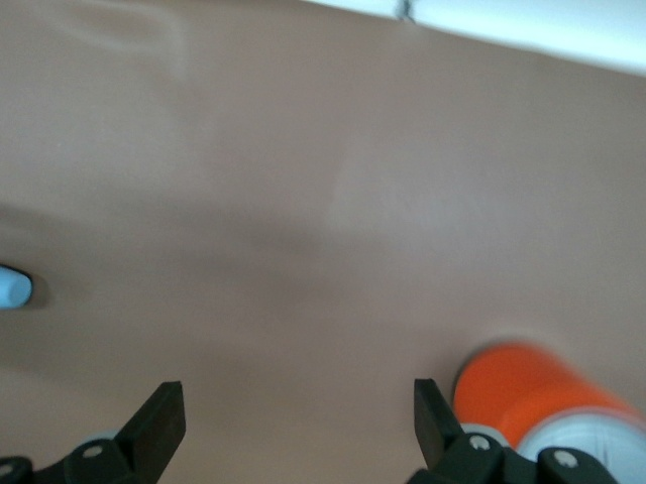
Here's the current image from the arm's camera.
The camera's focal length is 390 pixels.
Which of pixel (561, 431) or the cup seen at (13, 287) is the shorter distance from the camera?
Pixel (561, 431)

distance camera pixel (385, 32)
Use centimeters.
57.0 cm

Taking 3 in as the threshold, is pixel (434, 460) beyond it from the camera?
Yes

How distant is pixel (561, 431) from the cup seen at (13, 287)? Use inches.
31.0 in

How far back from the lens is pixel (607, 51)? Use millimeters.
534 mm

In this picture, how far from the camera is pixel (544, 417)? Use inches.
15.7 in

